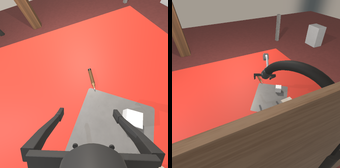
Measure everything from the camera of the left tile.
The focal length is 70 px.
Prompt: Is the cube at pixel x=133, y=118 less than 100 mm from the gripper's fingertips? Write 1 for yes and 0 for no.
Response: 0

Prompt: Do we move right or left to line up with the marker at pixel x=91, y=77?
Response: right

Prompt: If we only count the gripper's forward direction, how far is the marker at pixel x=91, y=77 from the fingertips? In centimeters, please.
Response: 17.9 cm

